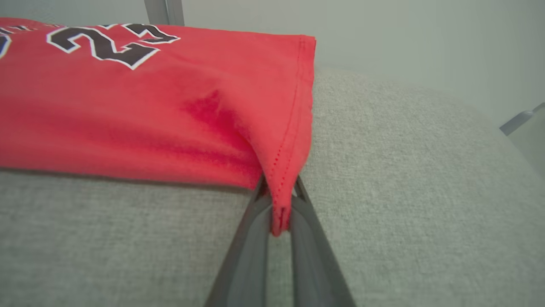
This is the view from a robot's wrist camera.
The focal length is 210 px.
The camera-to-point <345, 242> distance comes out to 4.2 inches.
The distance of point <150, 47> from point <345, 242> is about 7.2 inches.
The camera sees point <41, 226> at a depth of 3.3 inches.
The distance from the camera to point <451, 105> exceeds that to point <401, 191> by 3.9 inches.
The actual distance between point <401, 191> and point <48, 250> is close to 7.2 inches.
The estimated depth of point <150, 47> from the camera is 6.0 inches.
